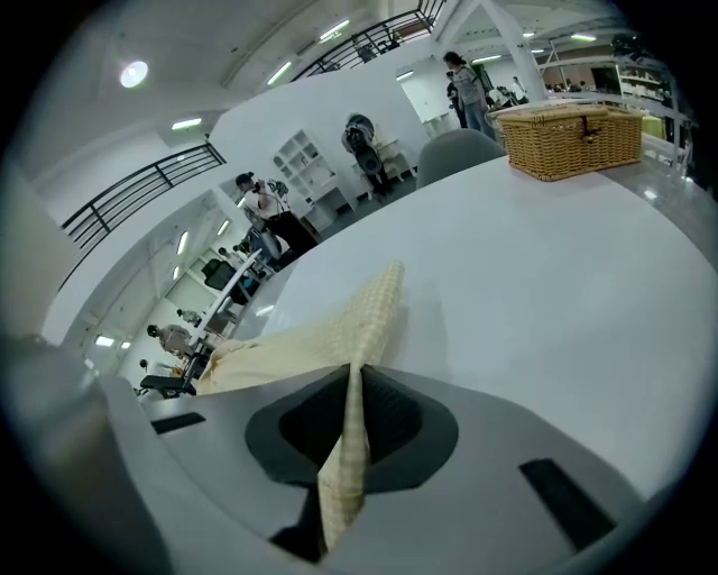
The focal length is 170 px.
[request] Which is the closer of the two, pixel column 235, row 270 or pixel column 248, row 321?
Options: pixel column 248, row 321 | pixel column 235, row 270
[reply] pixel column 248, row 321
[request] Estimate the extra distance from the camera to pixel column 263, row 274 compared with pixel column 490, row 309.
Options: 3.57 m | 5.93 m | 2.15 m | 1.29 m
[reply] 2.15 m
[request] Find out if pixel column 389, row 173 is farther than 6.9 m from the camera
Options: No | Yes
[reply] No
[request] Measure pixel column 235, row 270 to pixel column 263, row 274, straight line.
Options: 0.18 m | 0.56 m | 0.32 m | 0.98 m
[reply] 0.56 m
[request] Give me the depth of pixel column 220, row 160.
Options: 1.79 m | 2.91 m
[reply] 2.91 m
[request] What depth does the camera see pixel column 314, row 190 at?
Options: 7.34 m | 3.35 m | 16.06 m
[reply] 3.35 m
[request] Compute the norm of the vector from pixel column 389, row 173 to pixel column 248, row 321.
Options: 1.96 m | 5.67 m | 3.34 m | 9.63 m
[reply] 3.34 m
[request] How much distance lies between pixel column 314, row 190 and pixel column 220, row 160, point to point?
Options: 4.46 m | 1.63 m | 2.70 m
[reply] 2.70 m
